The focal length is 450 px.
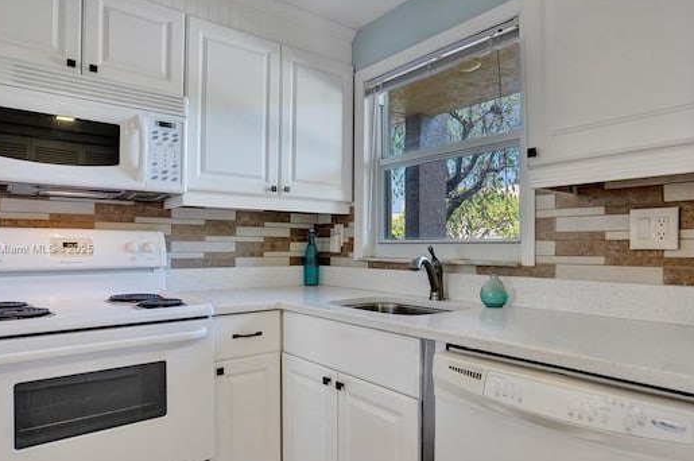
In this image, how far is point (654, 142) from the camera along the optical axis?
113 centimetres

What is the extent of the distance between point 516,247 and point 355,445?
96 cm

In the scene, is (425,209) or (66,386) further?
(425,209)

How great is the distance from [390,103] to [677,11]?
1440mm

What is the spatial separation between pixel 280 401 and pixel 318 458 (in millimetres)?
300

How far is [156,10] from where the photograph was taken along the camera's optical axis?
73.4 inches

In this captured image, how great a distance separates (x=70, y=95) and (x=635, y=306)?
2020 mm

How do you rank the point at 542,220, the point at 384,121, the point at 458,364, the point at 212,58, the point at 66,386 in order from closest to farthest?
the point at 458,364 < the point at 66,386 < the point at 542,220 < the point at 212,58 < the point at 384,121

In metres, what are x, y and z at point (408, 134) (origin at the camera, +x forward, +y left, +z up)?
(2.30, -0.31, 0.48)

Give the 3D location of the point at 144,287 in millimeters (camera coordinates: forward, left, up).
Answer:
(1990, 887, -253)

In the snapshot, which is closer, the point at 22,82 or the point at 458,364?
the point at 458,364

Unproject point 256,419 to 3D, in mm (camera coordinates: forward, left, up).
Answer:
(1795, 363, -763)

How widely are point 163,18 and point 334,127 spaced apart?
0.91m

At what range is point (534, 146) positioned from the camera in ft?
4.50

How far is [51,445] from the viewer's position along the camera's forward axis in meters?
1.31

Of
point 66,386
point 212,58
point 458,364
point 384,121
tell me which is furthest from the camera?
point 384,121

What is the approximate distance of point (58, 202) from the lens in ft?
6.23

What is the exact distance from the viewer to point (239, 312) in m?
1.77

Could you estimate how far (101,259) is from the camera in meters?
1.89

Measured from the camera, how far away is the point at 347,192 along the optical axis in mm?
2423

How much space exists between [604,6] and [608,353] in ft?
2.99

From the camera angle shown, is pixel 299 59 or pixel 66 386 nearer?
pixel 66 386

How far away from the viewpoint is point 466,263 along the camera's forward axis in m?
1.88
